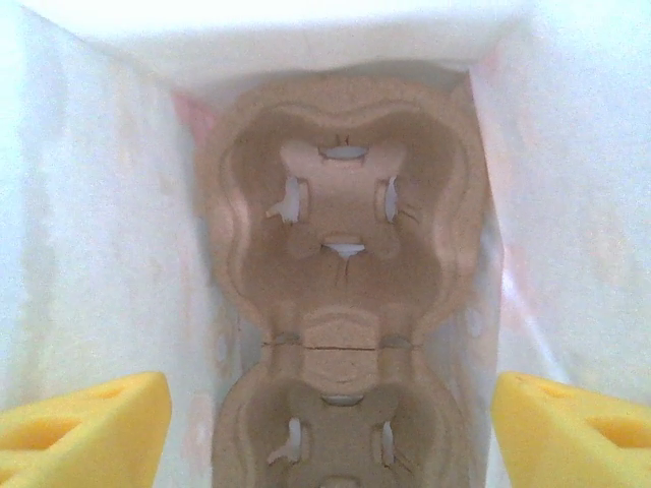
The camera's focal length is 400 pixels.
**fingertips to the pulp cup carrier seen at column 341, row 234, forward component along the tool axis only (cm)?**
10.4 centimetres

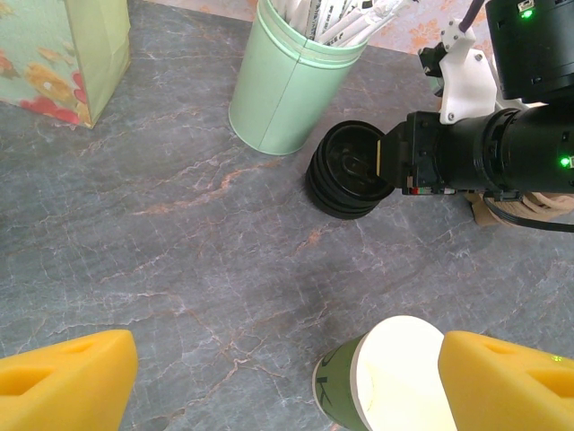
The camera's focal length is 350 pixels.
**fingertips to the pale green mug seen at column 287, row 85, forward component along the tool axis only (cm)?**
27.9 centimetres

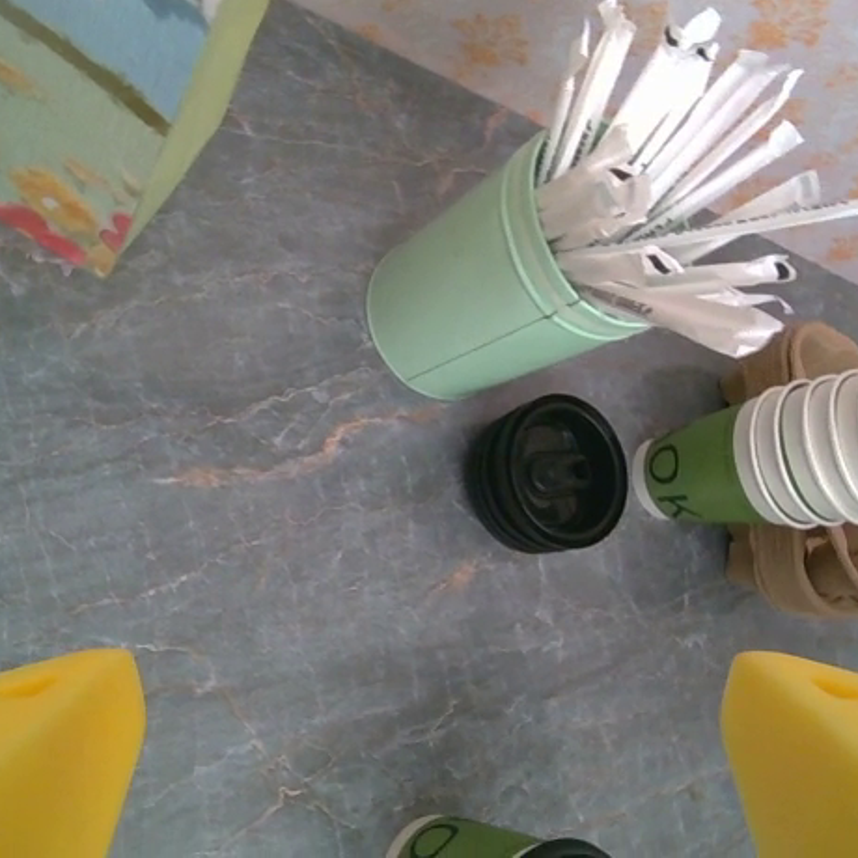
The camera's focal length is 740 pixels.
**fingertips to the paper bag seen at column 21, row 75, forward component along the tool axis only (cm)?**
21.1 centimetres

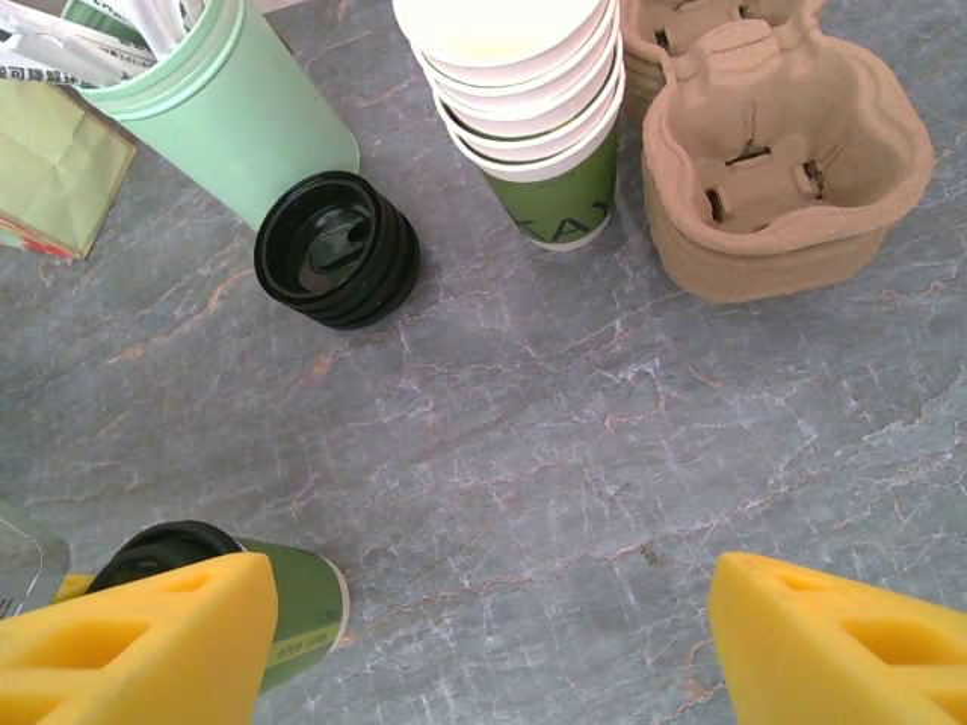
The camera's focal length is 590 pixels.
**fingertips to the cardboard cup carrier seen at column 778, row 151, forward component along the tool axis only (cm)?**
23.8 centimetres

